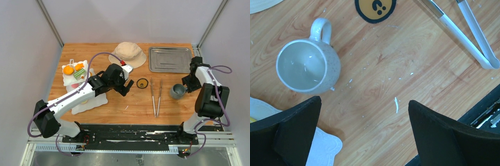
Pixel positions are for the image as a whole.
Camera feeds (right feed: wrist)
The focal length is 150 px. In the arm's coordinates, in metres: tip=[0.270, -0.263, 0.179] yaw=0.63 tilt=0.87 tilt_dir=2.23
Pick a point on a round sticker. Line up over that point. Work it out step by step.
Round sticker: at (375, 7)
Going straight down, the gripper lands at: (367, 91)
Offset right in the image ≈ 0.014 m
Offset up in the image ≈ 0.170 m
Image right, in the arm's axes = (cos(yaw), sin(yaw)) = (cos(0.63), sin(0.63)) = (0.808, 0.589)
Image up, in the arm's axes = (-sin(yaw), cos(yaw)) = (-0.589, 0.808)
Move = offset right × image right + offset up × image up = 0.014 × (0.808, 0.589) + 0.170 × (-0.589, 0.808) = (-0.089, 0.146) m
Goal = tip + move = (0.270, -0.263) + (-0.089, 0.146) = (0.181, -0.117) m
Length of the move = √((-0.089)² + 0.146²) = 0.171 m
Already lined up (within 0.02 m)? 0.171 ≥ 0.02, so no
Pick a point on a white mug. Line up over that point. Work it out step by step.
White mug: at (308, 65)
Going straight down, the gripper lands at: (367, 91)
Offset right in the image ≈ -0.120 m
Offset up in the image ≈ 0.049 m
Image right, in the arm's axes = (cos(yaw), sin(yaw)) = (cos(0.63), sin(0.63)) = (0.808, 0.589)
Image up, in the arm's axes = (-sin(yaw), cos(yaw)) = (-0.589, 0.808)
Move = offset right × image right + offset up × image up = -0.120 × (0.808, 0.589) + 0.049 × (-0.589, 0.808) = (-0.126, -0.031) m
Goal = tip + move = (0.270, -0.263) + (-0.126, -0.031) = (0.144, -0.294) m
Length of the move = √((-0.126)² + (-0.031)²) = 0.130 m
Already lined up (within 0.02 m)? 0.130 ≥ 0.02, so no
